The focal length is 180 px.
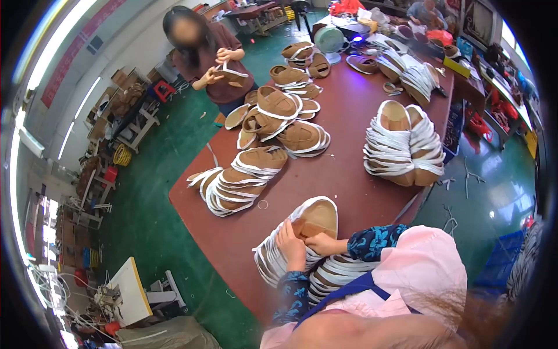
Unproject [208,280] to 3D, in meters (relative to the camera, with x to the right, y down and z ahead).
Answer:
(-0.669, 1.043, 1.459)

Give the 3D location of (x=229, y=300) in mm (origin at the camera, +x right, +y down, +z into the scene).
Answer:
(-442, 1184, 1351)

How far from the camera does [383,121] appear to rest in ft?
2.194

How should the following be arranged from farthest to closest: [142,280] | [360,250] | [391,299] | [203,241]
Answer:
1. [142,280]
2. [203,241]
3. [360,250]
4. [391,299]

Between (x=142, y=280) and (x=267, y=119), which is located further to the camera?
(x=142, y=280)

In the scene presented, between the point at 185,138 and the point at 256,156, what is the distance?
177.8cm

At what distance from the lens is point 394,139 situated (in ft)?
1.924

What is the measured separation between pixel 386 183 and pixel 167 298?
2056 mm

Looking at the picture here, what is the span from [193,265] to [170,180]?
3.736ft

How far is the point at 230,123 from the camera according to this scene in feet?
3.462

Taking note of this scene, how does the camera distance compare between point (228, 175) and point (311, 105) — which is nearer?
point (228, 175)

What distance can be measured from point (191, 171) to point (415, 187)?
122.3cm

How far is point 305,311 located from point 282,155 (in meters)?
0.662

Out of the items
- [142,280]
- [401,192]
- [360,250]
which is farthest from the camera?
[142,280]

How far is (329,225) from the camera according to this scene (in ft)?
2.042

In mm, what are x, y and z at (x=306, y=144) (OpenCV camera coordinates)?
(137, -137, 797)

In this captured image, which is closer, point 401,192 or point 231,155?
point 401,192

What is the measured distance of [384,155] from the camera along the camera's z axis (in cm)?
59.6

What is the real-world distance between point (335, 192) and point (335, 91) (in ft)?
1.995

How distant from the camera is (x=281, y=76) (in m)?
0.951

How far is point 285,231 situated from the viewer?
0.592m

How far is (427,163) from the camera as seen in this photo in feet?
1.645

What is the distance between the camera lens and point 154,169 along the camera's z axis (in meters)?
2.184
